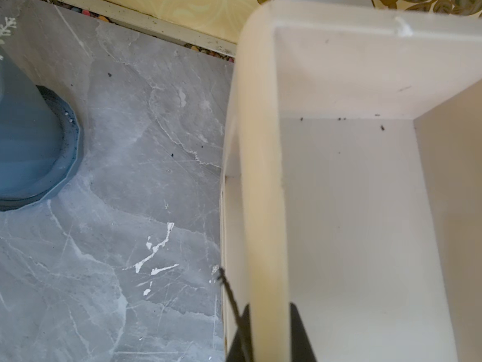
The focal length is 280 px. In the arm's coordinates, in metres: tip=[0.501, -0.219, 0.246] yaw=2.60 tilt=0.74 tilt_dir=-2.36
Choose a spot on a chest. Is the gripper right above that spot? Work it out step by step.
Chest: pixel (255, 115)
Going straight down, the gripper lands at: (266, 320)
Gap right in the image ≈ -0.010 m
Gap up in the image ≈ 0.056 m
Image right, in the arm's axes = (cos(yaw), sin(yaw)) = (cos(2.60), sin(2.60)) = (-0.857, 0.516)
Image up, in the arm's axes = (-sin(yaw), cos(yaw)) = (-0.516, -0.857)
Move = gap right × image right + gap up × image up = -0.010 × (-0.857, 0.516) + 0.056 × (-0.516, -0.857) = (-0.020, -0.053) m
New position = tip + move = (0.501, -0.219) + (-0.020, -0.053) = (0.481, -0.272) m
Length of the move = √((-0.020)² + (-0.053)²) = 0.057 m
Lined up (within 0.02 m)? 0.057 ≥ 0.02, so no
